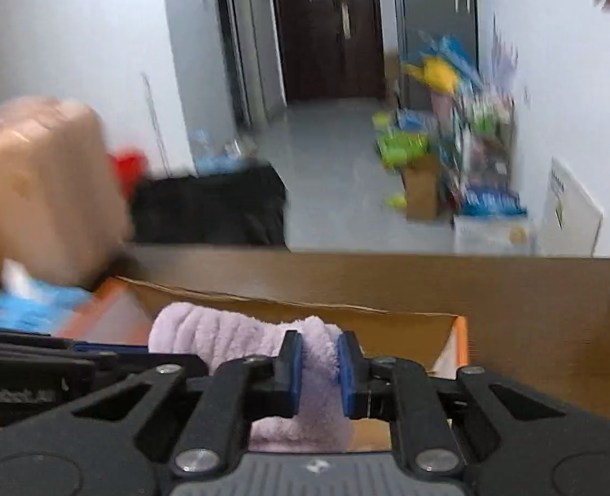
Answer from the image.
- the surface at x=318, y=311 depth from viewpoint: 0.33 m
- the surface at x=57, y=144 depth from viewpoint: 0.41 m
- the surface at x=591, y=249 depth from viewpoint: 0.86 m
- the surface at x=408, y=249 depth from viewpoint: 1.84 m
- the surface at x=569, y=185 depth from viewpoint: 1.00 m
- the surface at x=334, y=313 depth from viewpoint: 0.33 m
